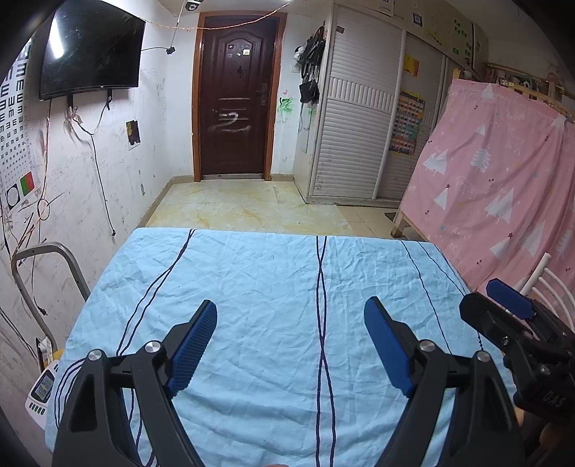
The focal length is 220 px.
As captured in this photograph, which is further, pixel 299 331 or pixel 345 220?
pixel 345 220

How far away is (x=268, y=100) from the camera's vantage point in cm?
200.1

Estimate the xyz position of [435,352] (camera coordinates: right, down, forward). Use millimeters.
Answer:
(56, 41, 64)

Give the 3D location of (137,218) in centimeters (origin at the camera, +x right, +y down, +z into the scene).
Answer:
(-120.3, -20.9, 144.4)

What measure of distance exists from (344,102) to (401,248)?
5.736 ft

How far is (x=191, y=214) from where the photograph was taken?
1.784 meters

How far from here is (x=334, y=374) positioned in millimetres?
183

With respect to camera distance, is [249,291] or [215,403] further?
[249,291]

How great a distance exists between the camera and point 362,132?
5.779ft

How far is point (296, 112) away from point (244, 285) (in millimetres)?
2361

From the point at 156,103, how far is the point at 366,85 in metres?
1.936

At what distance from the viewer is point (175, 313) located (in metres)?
0.215

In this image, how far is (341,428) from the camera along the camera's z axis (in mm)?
136

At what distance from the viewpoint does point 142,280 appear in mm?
241

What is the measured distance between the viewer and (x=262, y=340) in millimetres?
207

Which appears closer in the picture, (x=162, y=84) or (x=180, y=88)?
(x=162, y=84)

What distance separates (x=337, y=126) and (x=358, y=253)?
174.9cm

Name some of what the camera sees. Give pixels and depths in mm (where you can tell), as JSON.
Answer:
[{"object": "dark door", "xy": [235, 101], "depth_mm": 1957}, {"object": "pink curtain", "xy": [503, 187]}]
